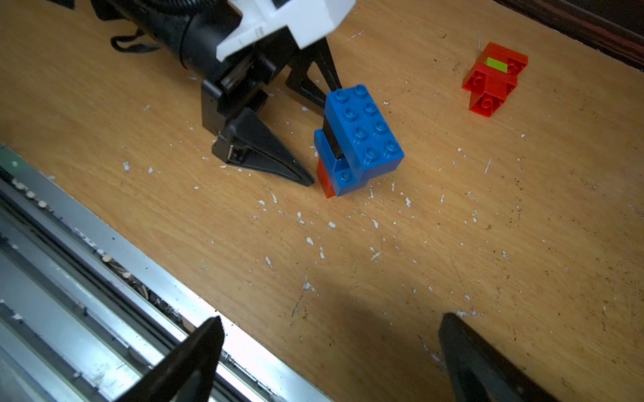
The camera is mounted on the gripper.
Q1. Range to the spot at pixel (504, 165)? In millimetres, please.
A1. 305 mm

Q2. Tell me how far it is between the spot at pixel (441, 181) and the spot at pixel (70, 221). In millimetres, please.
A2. 410 mm

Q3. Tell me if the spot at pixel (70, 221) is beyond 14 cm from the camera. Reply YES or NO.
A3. YES

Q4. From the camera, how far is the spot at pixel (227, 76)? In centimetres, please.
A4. 16 cm

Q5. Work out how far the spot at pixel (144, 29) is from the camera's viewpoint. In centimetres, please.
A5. 17 cm

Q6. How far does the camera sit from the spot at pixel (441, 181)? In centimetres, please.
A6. 28 cm

